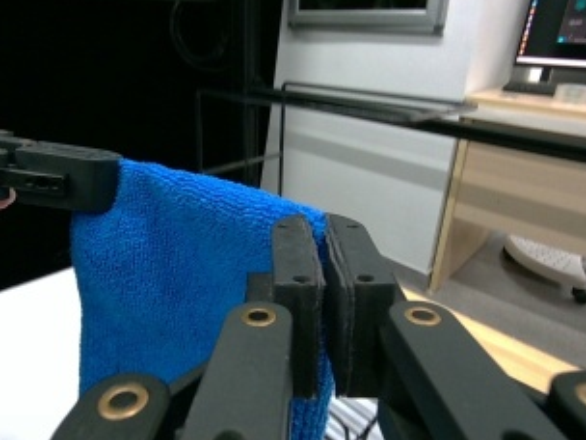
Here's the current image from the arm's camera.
Looking at the spot at pixel column 105, row 87 and the cloth at column 166, row 271, the camera sits closer to the cloth at column 166, row 271.
Looking at the spot at pixel column 426, row 280 and the spot at pixel column 39, row 220, the camera sits closer to the spot at pixel column 39, row 220.
Looking at the spot at pixel column 54, row 350 and the spot at pixel column 488, row 163, the camera sits closer to the spot at pixel column 54, row 350.
Looking at the spot at pixel column 172, row 80 and the spot at pixel column 293, row 112, the camera sits closer to the spot at pixel column 172, row 80.
From the spot at pixel column 39, row 220 to the cloth at column 166, row 271 it is 1.48 m.
As the crow flies, the spot at pixel column 172, row 80 to the spot at pixel column 105, row 87 is 0.26 m.
